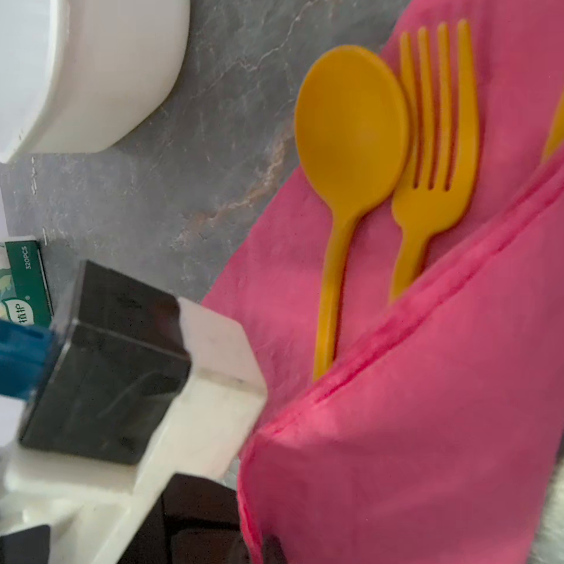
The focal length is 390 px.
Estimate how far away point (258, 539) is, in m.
0.09
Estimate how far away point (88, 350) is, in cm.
7.0
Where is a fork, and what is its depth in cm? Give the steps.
Pixel: (430, 196)
Endpoints: (408, 159), (477, 163)
Size in pixels = √((477 - 408)² + (163 - 159)²) = 69 px
Actual size ≈ 1.8 cm
Depth = focal length · actual size / size in pixels = 390 · 1.8 / 69 = 10.2 cm
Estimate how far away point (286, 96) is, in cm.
15.2
